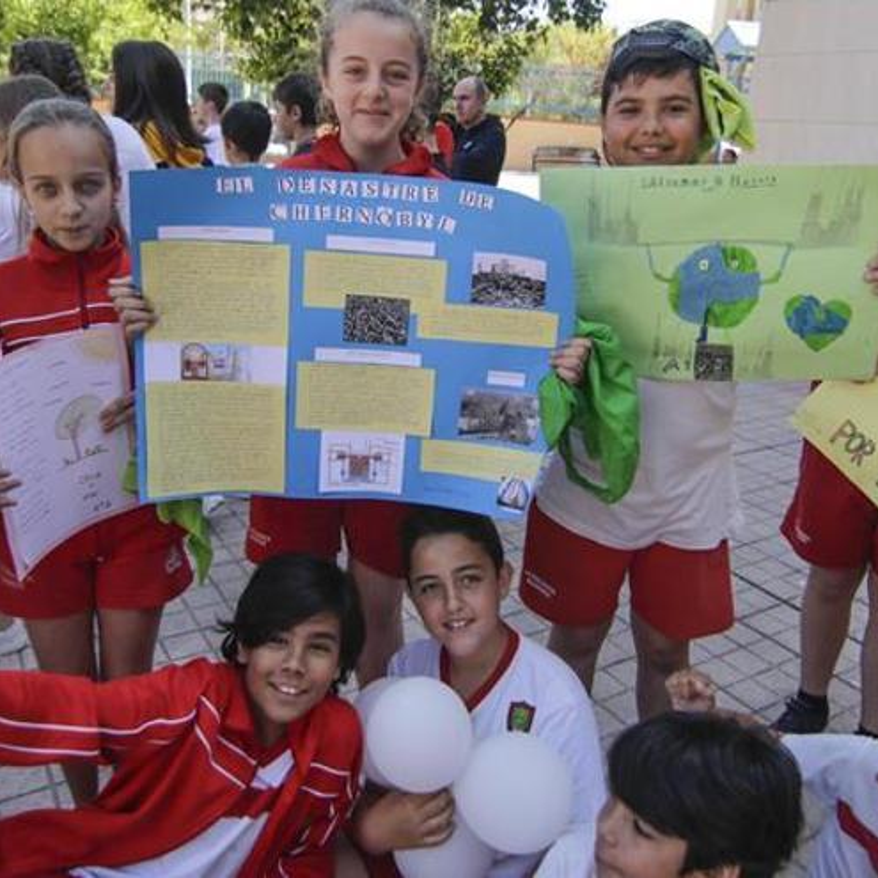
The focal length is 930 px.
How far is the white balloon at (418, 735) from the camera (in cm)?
188.9
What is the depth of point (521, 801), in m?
1.87
